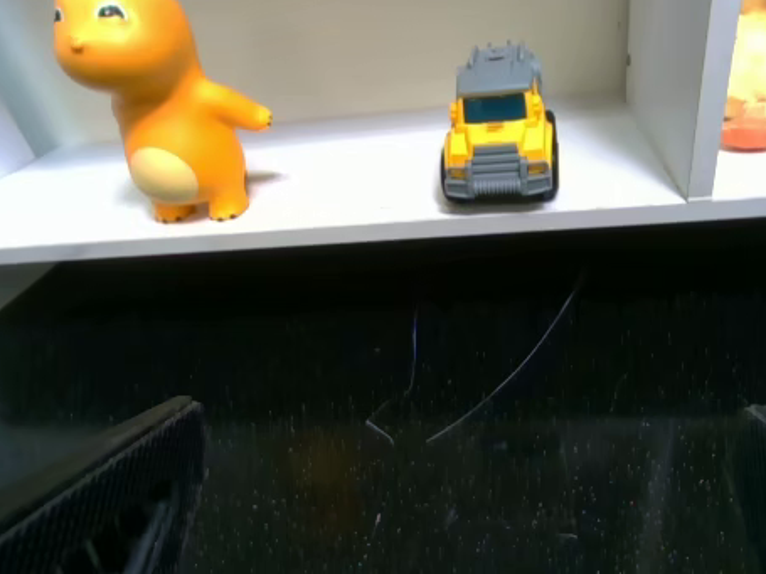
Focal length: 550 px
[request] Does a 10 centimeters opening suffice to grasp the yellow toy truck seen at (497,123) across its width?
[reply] Yes.
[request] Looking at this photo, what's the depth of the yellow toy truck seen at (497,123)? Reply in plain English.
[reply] The depth of the yellow toy truck seen at (497,123) is 28.5 centimeters.
